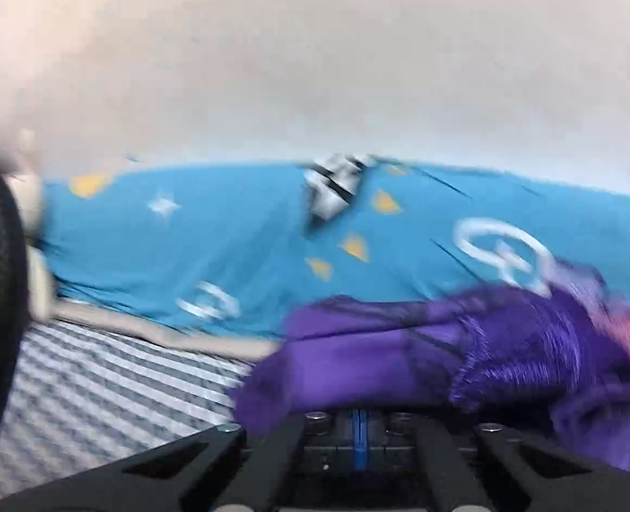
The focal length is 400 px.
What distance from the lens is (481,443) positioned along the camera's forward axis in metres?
0.078

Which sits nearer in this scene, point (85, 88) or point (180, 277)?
point (180, 277)

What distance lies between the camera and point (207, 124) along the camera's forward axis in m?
0.519

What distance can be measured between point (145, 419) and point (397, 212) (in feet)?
0.915

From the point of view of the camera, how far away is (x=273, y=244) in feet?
1.287

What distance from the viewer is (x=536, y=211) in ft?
1.007

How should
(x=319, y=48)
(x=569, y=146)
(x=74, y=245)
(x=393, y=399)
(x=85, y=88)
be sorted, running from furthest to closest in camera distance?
(x=85, y=88), (x=74, y=245), (x=319, y=48), (x=569, y=146), (x=393, y=399)

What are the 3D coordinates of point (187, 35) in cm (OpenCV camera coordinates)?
(-18.2, -31.1, 49.1)

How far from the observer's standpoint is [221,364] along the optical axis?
1.202 feet

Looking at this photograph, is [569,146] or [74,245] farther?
[74,245]

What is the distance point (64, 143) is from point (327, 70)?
538 mm

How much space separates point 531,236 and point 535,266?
0.026 metres

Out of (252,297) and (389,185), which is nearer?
(389,185)

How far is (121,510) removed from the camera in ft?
0.169

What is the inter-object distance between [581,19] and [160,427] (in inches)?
22.00

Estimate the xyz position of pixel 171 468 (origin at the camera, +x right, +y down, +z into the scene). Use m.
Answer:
(-0.031, 0.043, 0.073)

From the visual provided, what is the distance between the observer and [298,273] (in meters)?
0.382

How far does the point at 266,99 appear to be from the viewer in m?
0.476

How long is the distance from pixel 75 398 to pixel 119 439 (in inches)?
3.43

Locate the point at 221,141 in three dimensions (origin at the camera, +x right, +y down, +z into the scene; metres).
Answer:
(-0.126, -0.153, 0.518)

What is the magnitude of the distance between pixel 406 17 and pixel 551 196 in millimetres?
247

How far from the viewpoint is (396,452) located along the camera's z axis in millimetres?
89

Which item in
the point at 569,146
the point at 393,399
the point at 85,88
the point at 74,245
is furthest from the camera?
the point at 85,88
